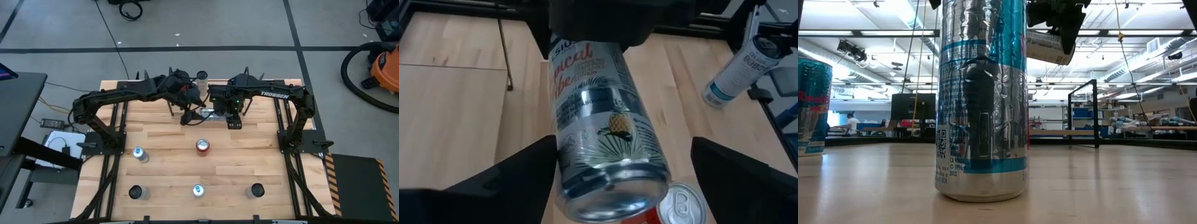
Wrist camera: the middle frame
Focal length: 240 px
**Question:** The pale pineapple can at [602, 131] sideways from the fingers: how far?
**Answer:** 1.3 centimetres to the left

